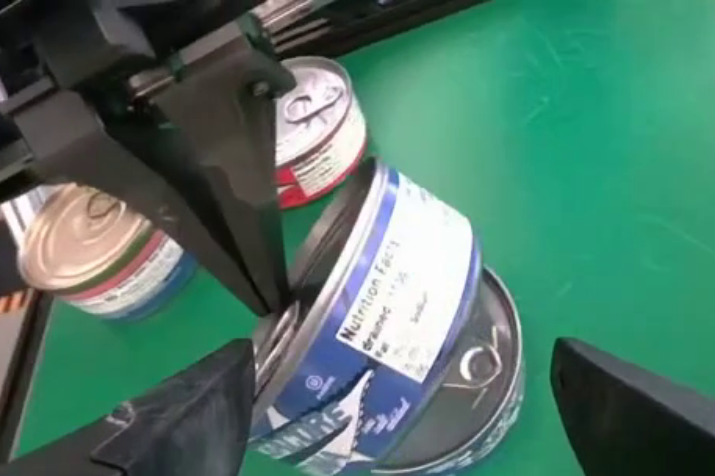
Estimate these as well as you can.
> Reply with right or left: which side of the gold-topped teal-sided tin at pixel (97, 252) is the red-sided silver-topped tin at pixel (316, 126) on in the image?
right
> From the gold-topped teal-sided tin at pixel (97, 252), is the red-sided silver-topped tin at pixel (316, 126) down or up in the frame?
up
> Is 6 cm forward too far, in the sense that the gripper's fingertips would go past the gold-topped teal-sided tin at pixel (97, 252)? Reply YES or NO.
NO
